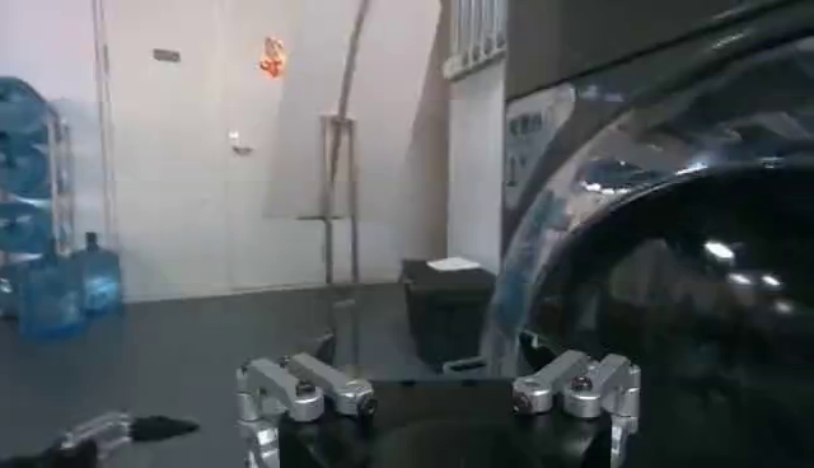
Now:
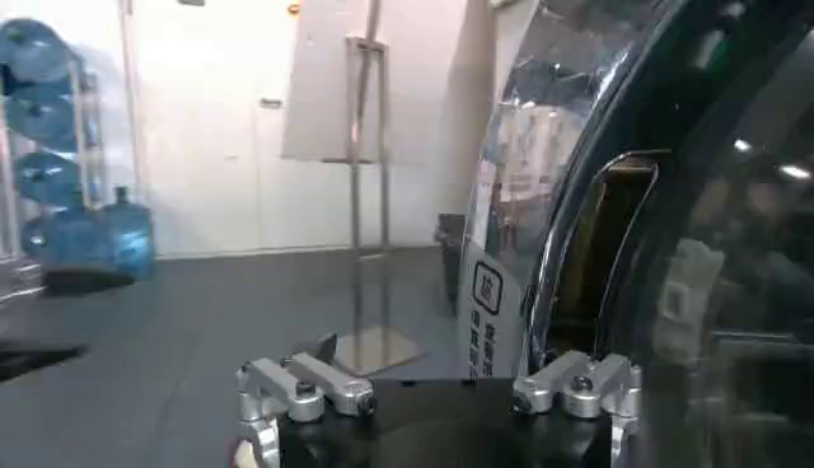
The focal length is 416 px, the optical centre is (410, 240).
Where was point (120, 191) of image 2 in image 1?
[90, 236]
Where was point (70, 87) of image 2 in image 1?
[46, 139]
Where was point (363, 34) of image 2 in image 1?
[335, 112]
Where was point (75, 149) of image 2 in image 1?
[48, 197]
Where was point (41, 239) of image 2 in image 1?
[8, 288]
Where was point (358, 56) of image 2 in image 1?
[331, 132]
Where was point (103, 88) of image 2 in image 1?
[76, 137]
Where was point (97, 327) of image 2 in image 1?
[71, 375]
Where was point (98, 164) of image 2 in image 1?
[69, 211]
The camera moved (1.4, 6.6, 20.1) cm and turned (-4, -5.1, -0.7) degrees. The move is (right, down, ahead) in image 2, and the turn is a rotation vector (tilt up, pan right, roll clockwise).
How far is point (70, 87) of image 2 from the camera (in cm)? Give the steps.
Match in image 1: (46, 139)
Lens distortion: small
With the camera's turn undone = (46, 139) rotated by (4, 5.1, 0.7) degrees = (102, 112)
Shift in x = 102 - 70 = 32 px
Pixels from centre = 102 - 410 = -308 px
Depth = (focal length · move right - pixels from centre · move ahead) / shift = (416 · 1.4 - (-308) · 20.1) / 32 = (582.4 - (-6190.8)) / 32 = 6773.2 / 32 = 211.7 cm
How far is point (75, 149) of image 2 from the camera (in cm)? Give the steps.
Match in image 1: (48, 197)
Lens distortion: small
With the camera's turn undone = (48, 197) rotated by (4, 5.1, 0.7) degrees = (106, 167)
Shift in x = 106 - 75 = 31 px
Pixels from centre = 106 - 410 = -304 px
Depth = (focal length · move right - pixels from centre · move ahead) / shift = (416 · 1.4 - (-304) · 20.1) / 31 = (582.4 - (-6110.4)) / 31 = 6692.8 / 31 = 215.9 cm
